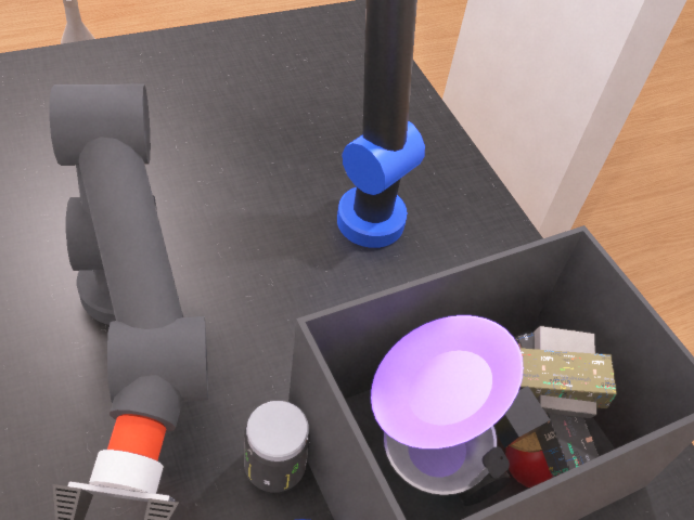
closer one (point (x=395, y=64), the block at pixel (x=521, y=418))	the block at pixel (x=521, y=418)
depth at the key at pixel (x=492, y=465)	78.7 cm
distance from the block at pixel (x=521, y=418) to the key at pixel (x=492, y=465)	6.2 cm
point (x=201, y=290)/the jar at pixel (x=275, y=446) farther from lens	point (x=201, y=290)
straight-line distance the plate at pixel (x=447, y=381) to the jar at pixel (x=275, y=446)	20.0 cm
